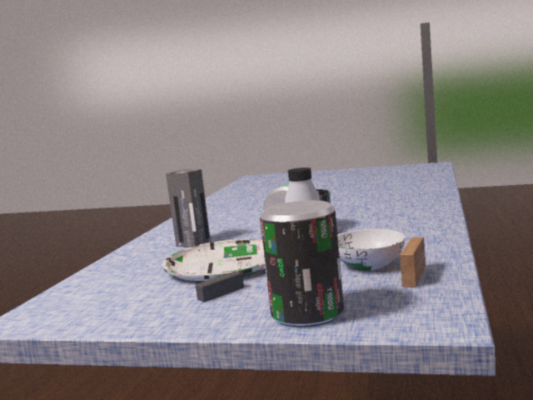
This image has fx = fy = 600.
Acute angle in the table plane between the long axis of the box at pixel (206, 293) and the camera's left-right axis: 40°
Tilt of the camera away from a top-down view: 79°
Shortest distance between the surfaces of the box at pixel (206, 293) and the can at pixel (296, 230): 0.083 meters
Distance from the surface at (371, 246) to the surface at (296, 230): 0.244 meters
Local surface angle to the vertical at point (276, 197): 1°
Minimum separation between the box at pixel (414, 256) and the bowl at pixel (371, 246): 0.009 meters
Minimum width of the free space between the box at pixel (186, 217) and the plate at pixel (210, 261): 0.038 meters
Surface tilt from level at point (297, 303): 90°
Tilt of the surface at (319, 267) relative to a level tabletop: 90°
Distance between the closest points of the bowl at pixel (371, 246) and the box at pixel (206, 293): 0.113 meters
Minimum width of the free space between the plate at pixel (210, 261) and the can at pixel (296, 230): 0.105 meters
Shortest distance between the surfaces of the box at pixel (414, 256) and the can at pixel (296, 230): 0.080 meters
